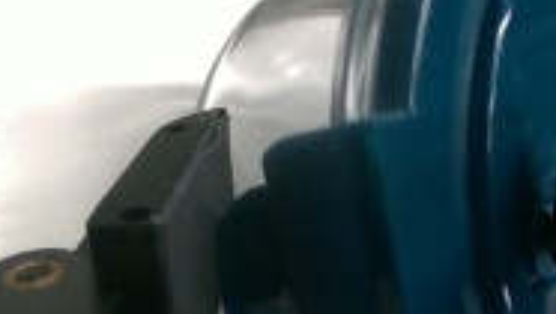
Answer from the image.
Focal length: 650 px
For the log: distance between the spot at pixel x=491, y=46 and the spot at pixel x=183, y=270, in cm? 5.7 centimetres.
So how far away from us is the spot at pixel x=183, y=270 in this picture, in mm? 83 millimetres.
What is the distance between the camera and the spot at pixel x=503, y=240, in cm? 9.8 centimetres.
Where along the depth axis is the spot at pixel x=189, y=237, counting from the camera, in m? 0.087 metres.
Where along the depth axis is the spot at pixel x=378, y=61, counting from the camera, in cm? 9.1 centimetres.
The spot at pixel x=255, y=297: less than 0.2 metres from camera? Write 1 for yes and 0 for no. 1
